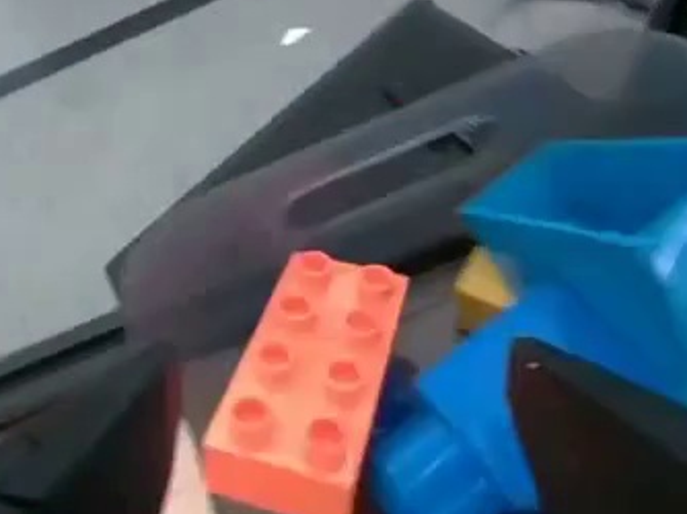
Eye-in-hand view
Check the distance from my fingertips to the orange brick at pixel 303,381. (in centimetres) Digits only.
2.9

